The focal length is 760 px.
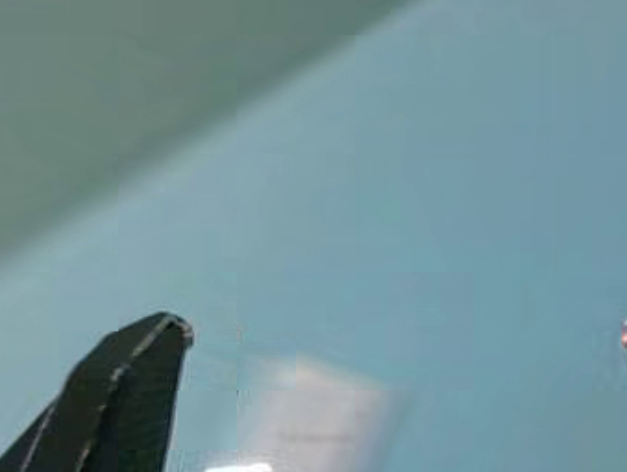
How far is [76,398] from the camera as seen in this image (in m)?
0.084

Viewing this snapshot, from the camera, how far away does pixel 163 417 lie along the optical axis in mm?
99

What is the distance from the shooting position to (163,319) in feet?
0.348

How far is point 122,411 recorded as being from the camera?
8.6 centimetres
